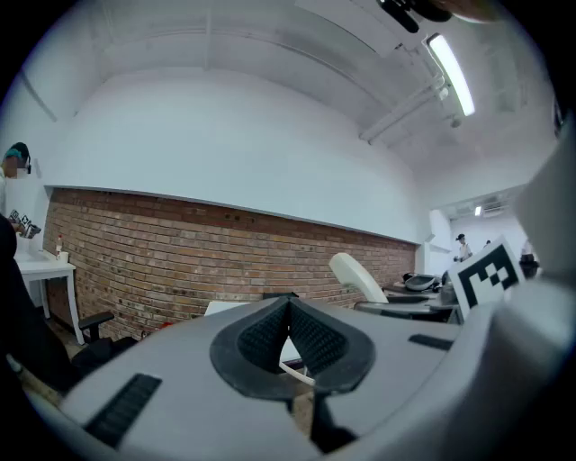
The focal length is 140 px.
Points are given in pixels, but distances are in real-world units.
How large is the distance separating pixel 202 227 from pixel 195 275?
34.1 cm

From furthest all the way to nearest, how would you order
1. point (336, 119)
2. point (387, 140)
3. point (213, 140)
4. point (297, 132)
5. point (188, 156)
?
point (387, 140) > point (336, 119) > point (297, 132) > point (213, 140) > point (188, 156)

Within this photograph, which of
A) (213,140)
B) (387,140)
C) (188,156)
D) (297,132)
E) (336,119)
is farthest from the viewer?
(387,140)

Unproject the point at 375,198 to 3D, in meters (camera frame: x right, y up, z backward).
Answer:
(1.065, 0.389, -1.456)

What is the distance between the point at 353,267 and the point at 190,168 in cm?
105.2

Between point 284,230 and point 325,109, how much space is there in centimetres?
167.6

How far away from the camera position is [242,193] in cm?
87.5

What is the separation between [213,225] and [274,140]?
844 mm

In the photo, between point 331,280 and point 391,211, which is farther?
point 391,211

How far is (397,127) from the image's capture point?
62.27 inches

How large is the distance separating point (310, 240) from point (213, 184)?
34.64 inches

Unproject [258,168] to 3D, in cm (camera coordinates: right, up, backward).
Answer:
(-21.4, 45.6, -93.7)

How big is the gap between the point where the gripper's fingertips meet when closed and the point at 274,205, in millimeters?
881

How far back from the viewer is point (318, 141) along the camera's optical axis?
121.5 centimetres

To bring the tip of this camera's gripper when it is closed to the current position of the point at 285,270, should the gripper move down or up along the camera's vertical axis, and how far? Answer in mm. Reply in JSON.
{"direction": "down", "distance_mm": 270}

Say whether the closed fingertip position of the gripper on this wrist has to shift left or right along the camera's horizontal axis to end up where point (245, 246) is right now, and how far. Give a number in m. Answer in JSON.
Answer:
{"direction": "left", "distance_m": 0.324}

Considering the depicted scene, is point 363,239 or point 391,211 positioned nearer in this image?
point 363,239

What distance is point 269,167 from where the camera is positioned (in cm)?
97.1

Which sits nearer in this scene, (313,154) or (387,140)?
(313,154)

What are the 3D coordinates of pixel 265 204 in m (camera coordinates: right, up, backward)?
(-0.159, 0.180, -0.927)

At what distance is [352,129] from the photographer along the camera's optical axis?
5.026ft

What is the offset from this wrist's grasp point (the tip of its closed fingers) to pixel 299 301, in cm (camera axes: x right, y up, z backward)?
(0.1, -0.2, 1.0)

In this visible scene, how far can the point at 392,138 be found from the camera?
5.913ft

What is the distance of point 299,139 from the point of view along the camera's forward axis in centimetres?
112.4

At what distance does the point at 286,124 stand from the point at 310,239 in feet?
3.66

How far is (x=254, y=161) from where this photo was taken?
0.93 metres

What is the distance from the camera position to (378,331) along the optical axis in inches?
1.97
